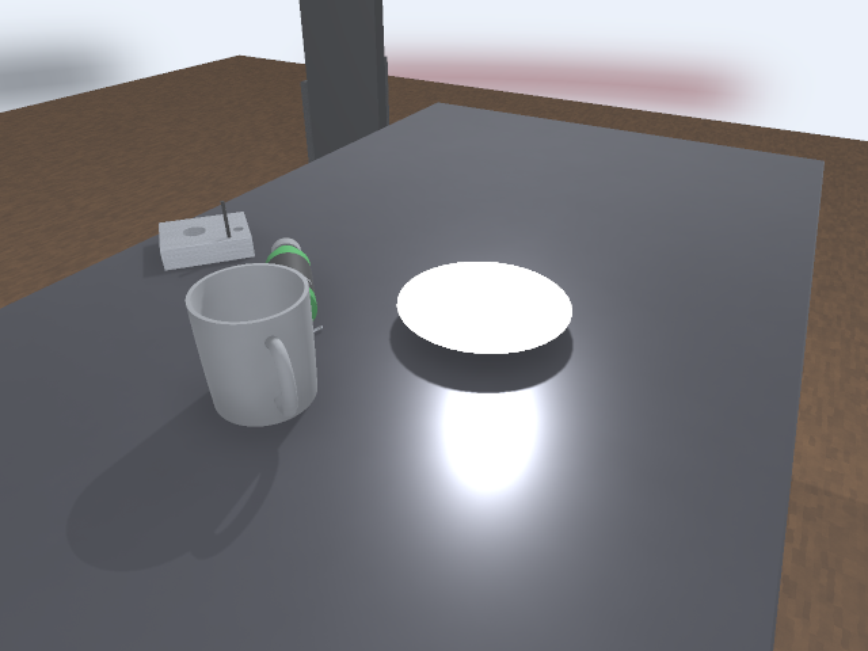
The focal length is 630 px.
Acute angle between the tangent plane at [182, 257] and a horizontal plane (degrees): 90 degrees
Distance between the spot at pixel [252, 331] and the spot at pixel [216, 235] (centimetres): 31.0cm
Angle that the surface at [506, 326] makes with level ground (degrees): 0 degrees
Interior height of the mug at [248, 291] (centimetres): 9.0cm
